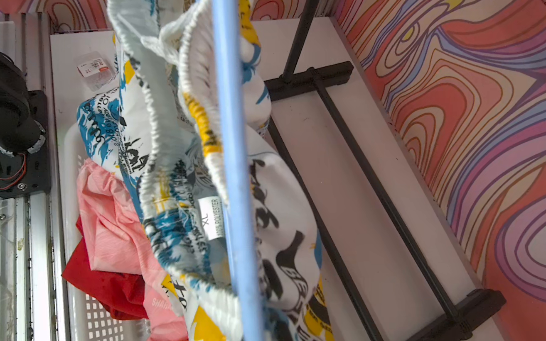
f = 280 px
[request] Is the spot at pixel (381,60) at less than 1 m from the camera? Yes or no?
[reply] Yes
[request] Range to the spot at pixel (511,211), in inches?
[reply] That's 20.6 in.
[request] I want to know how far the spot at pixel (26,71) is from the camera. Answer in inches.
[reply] 21.3 in from the camera.
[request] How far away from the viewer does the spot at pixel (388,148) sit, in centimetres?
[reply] About 66.7 cm from the camera.
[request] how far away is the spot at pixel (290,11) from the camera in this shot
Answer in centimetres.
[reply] Approximately 84.3 cm.
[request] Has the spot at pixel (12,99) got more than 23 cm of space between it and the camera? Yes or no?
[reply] Yes
